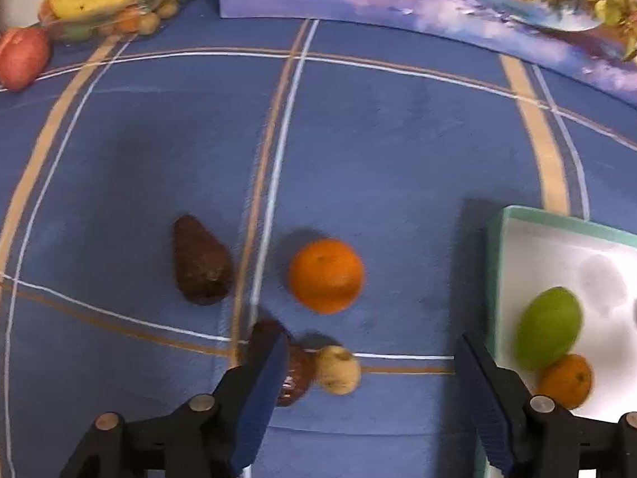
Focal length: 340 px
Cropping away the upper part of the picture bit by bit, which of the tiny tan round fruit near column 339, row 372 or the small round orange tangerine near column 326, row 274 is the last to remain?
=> the tiny tan round fruit
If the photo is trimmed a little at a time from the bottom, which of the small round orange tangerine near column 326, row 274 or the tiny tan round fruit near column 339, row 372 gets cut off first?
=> the tiny tan round fruit
